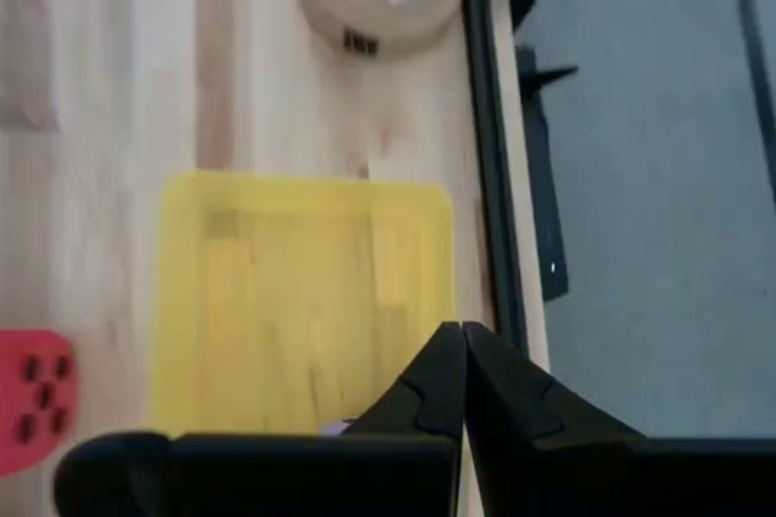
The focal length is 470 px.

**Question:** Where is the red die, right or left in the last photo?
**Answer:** left

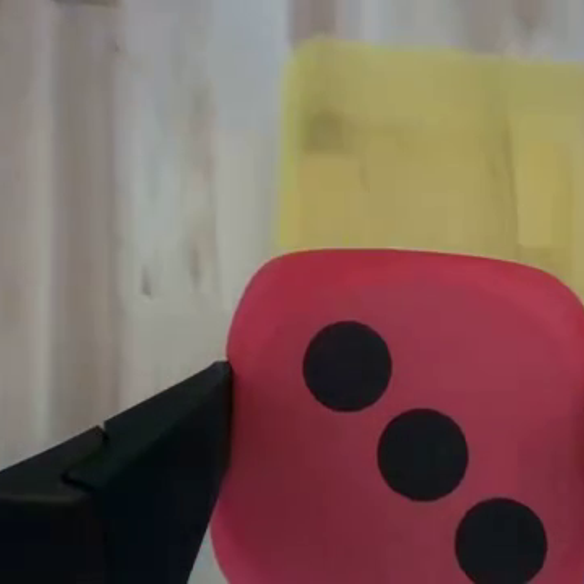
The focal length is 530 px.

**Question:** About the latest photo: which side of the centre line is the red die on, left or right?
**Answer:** right

